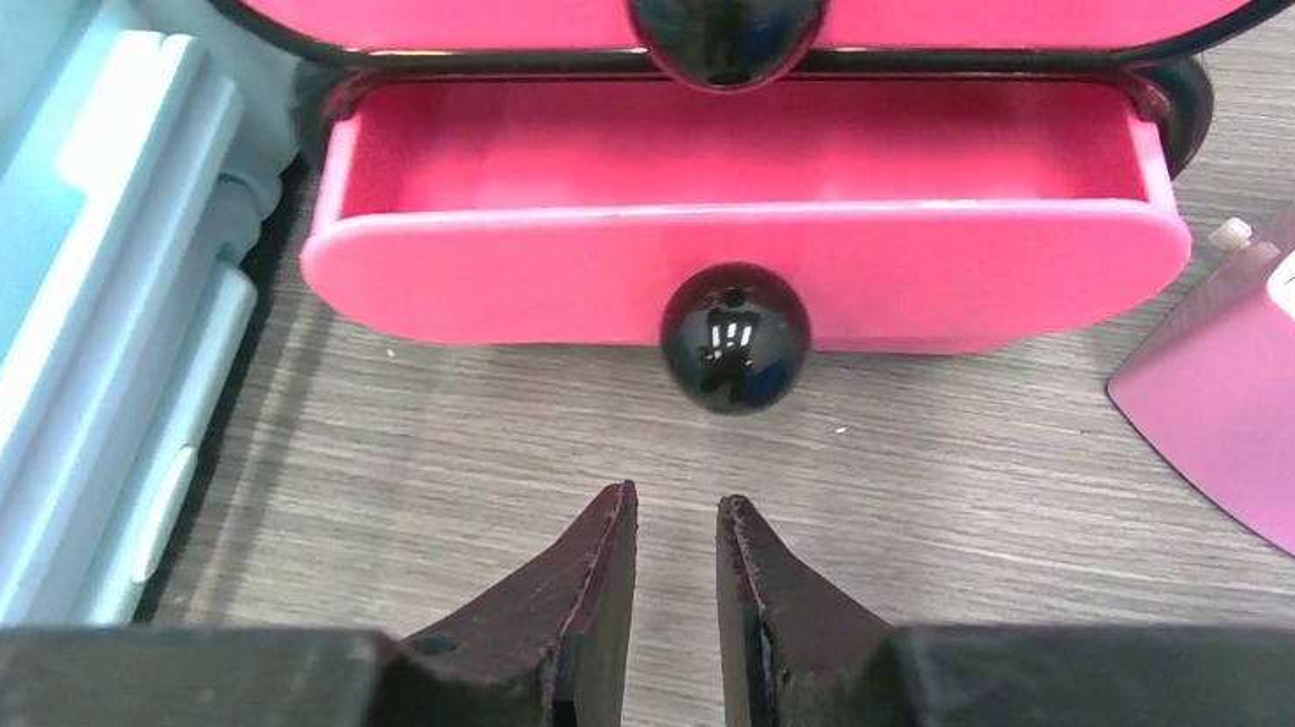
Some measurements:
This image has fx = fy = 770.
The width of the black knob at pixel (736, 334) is 2.8 centimeters.
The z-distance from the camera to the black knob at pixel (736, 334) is 14.2 centimeters.
